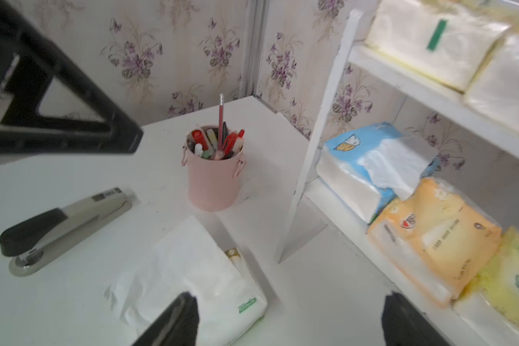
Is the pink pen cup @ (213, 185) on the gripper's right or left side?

left

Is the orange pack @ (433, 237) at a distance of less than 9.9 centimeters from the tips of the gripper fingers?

nope

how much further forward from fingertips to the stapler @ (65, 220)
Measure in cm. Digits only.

21.9

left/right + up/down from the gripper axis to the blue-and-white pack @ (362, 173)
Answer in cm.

right: 8.7 / down: 6.1

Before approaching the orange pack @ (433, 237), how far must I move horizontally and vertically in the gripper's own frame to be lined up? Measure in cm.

right: 15.6 / down: 10.6

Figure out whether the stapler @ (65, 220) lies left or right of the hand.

left

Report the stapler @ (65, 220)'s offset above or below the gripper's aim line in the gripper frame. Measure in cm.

down: 14.3

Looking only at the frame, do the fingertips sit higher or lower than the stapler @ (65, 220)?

lower

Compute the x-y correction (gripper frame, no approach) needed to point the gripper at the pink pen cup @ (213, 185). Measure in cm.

left: 12.6 / down: 14.8

